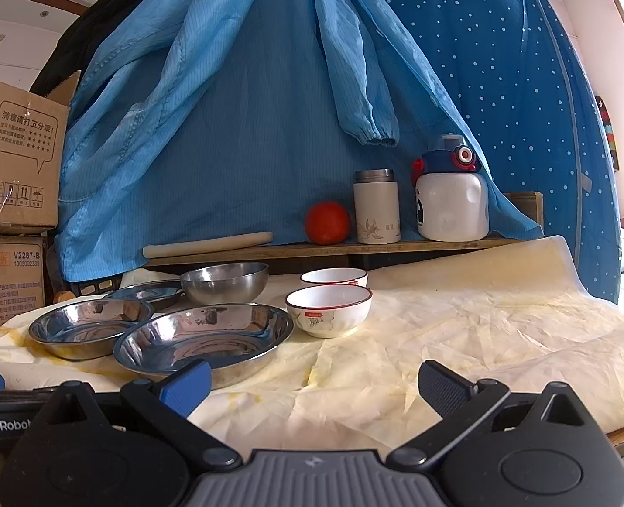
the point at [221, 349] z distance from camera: 0.274 m
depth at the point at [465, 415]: 0.065 m
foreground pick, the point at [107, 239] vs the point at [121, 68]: the point at [121, 68]
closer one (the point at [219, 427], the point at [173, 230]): the point at [219, 427]
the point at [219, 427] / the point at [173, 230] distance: 0.474 m
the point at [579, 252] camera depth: 0.452 m
